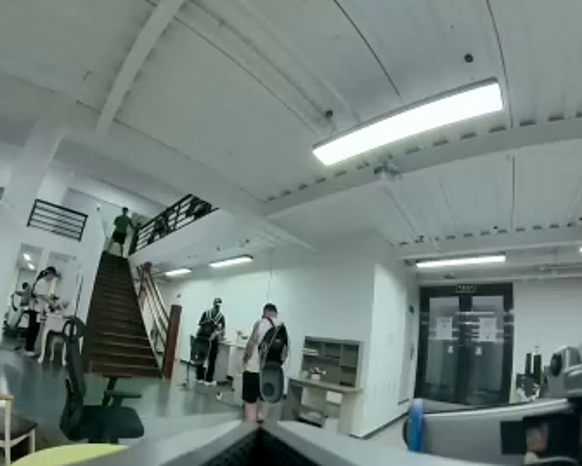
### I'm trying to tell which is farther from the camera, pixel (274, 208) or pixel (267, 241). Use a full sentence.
Of the pair pixel (274, 208) and pixel (267, 241), the one farther out is pixel (267, 241).

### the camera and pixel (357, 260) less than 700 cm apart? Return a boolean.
True

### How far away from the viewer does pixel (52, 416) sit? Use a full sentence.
Pixel (52, 416) has a depth from the camera of 121 cm.

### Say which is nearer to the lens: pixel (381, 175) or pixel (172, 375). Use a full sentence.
Between pixel (172, 375) and pixel (381, 175), the nearer to the camera turns out to be pixel (381, 175).

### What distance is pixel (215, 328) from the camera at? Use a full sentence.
The distance between the lens and pixel (215, 328) is 392 cm.

